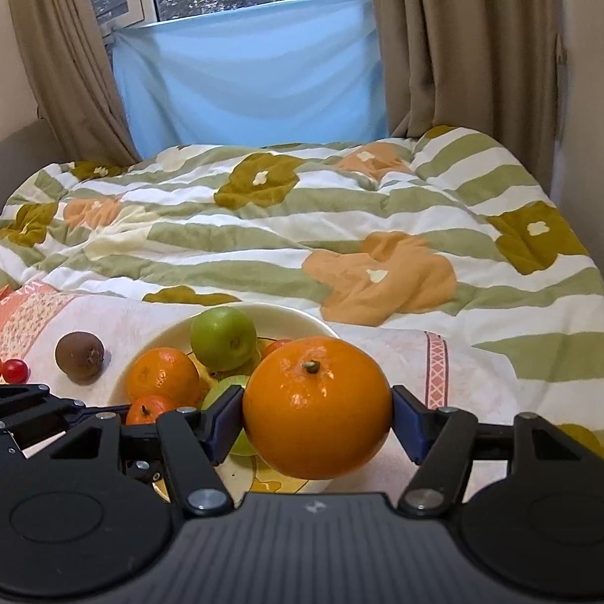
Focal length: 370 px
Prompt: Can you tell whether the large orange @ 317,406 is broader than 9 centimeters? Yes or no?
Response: no

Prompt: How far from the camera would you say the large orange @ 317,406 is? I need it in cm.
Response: 11.3 centimeters

